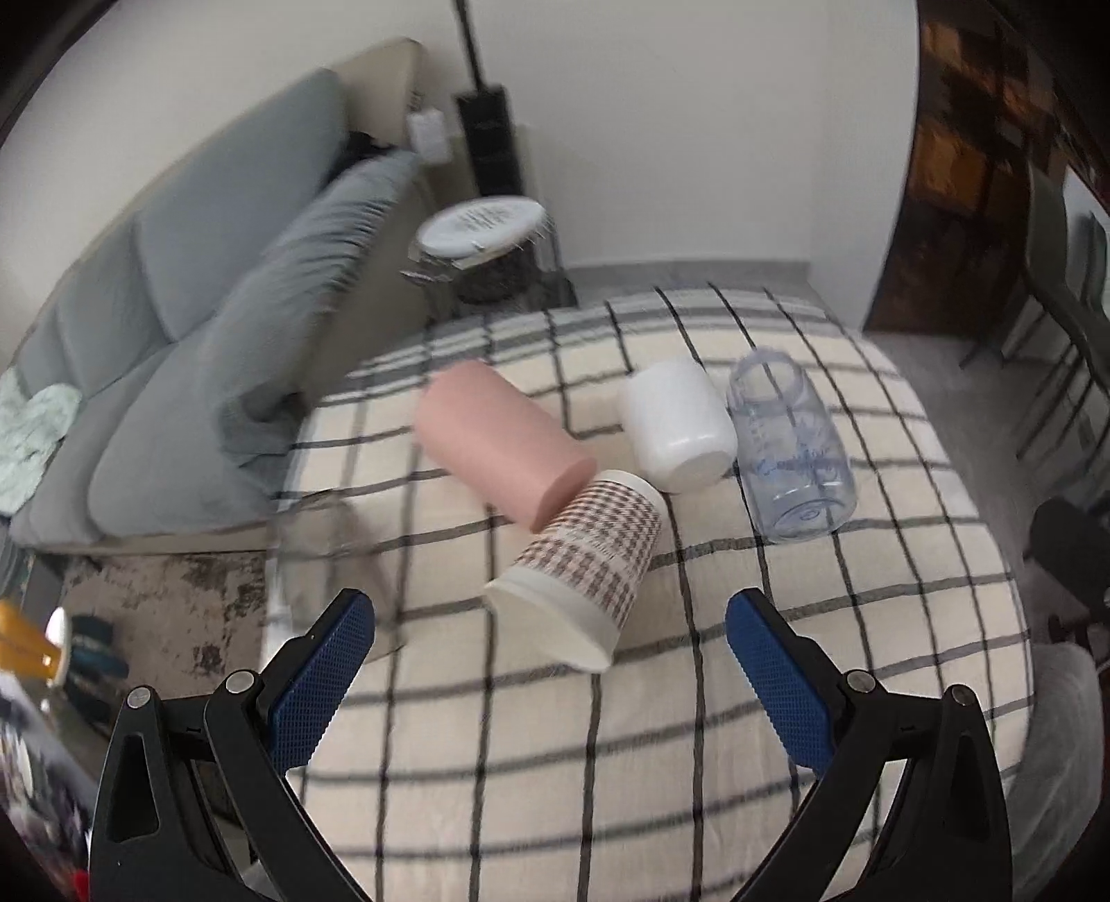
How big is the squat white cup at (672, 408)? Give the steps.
Real size ≈ 8.4 cm
Endpoints: (655, 363), (702, 487)
Size in pixels = √((702 - 655)² + (487 - 363)²) = 133 px
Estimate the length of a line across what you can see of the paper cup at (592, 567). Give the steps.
Real size ≈ 5.8 cm
Endpoints: (530, 542), (639, 586)
Size in pixels = √((639 - 530)² + (586 - 542)²) = 118 px
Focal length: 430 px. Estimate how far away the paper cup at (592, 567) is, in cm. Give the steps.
Distance = focal length × real size / size in pixels = 430 × 5.8 / 118 = 21.1 cm
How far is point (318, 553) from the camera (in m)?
0.23
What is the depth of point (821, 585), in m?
0.22
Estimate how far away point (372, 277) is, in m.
0.51
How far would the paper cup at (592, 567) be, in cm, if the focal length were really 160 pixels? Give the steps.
Distance = focal length × real size / size in pixels = 160 × 5.8 / 118 = 7.9 cm
